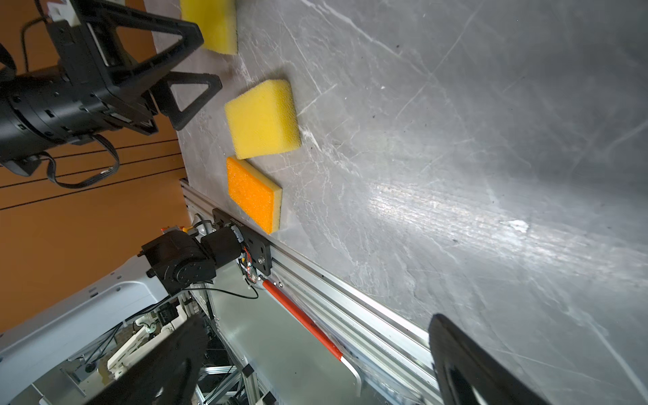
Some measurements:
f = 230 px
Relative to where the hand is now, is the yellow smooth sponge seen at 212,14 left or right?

Left

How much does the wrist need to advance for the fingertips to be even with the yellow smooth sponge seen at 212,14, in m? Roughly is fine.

0.28 m

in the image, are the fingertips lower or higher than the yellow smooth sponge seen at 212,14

Lower

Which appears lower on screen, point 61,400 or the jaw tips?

Point 61,400

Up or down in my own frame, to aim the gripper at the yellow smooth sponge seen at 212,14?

Up

